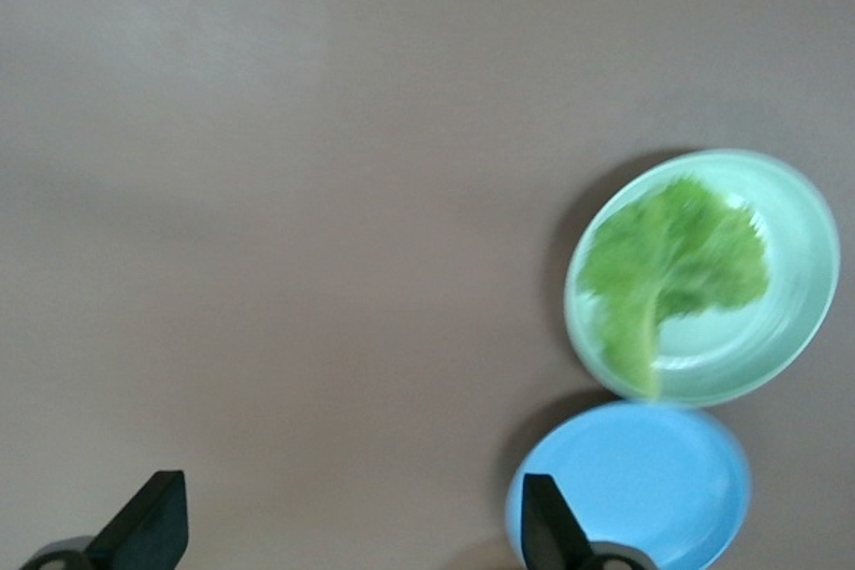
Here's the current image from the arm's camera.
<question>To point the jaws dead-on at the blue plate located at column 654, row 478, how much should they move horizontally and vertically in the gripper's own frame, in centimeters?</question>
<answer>Go 24.2 cm right and 13.2 cm down.</answer>
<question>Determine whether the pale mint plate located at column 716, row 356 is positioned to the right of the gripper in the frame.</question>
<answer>Yes</answer>
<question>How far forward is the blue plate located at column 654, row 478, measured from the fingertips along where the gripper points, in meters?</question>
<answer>Close to 0.322 m.</answer>
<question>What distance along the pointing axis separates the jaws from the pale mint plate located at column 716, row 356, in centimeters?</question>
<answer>That'd be 29.5 cm.</answer>
